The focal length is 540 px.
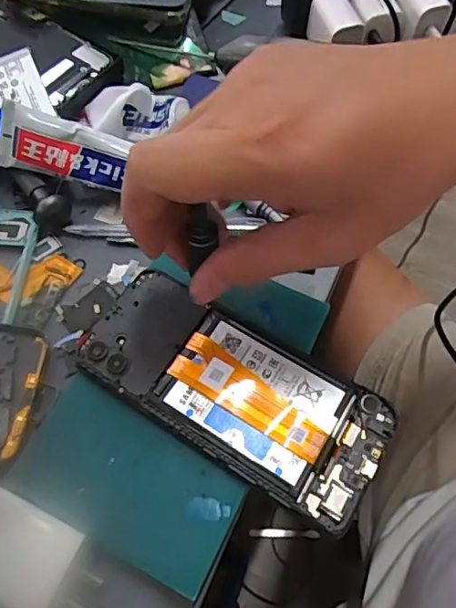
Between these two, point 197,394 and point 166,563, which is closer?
point 166,563

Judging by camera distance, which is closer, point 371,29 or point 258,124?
point 258,124

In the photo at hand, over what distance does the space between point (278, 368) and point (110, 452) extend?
0.096m

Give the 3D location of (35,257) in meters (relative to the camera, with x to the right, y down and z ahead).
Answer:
(-0.125, -0.030, 0.345)

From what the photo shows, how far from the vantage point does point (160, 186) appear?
0.645ft

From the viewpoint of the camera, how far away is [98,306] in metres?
0.326

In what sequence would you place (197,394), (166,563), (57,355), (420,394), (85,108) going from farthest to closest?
(420,394) → (85,108) → (57,355) → (197,394) → (166,563)

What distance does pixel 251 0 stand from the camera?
1.567 feet

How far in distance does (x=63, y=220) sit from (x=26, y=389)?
116 millimetres

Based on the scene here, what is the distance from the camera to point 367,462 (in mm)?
268

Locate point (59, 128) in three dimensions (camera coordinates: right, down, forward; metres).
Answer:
(-0.109, -0.113, 0.340)

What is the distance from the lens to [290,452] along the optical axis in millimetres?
267

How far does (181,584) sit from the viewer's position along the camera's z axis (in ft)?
0.809

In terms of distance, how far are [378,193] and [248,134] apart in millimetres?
53

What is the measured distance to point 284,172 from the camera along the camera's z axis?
0.190m

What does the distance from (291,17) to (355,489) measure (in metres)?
0.375

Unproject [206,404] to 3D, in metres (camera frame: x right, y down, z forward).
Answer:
(-0.011, 0.051, 0.276)

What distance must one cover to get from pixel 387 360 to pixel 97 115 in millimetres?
357

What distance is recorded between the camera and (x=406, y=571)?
425mm

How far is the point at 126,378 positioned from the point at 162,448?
40 mm

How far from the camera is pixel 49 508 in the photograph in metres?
0.262

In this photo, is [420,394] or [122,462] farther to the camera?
[420,394]

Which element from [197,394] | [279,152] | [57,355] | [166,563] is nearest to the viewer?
[279,152]
